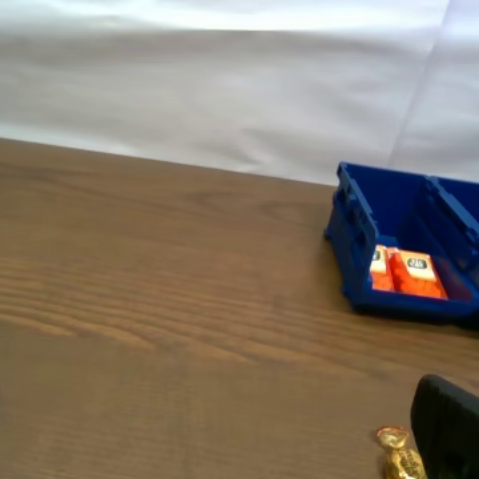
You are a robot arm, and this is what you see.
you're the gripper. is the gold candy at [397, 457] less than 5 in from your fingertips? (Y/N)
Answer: N
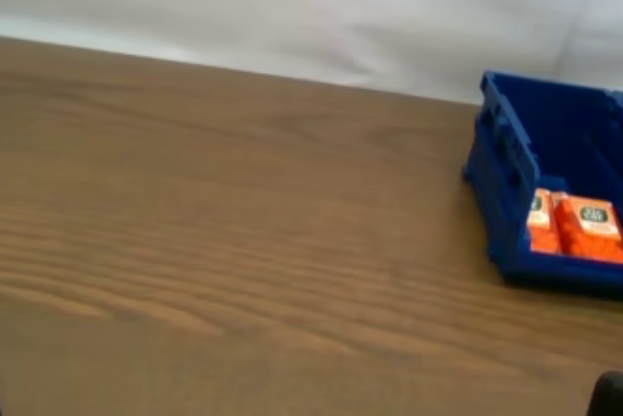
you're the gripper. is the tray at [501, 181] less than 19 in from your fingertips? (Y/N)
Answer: Y
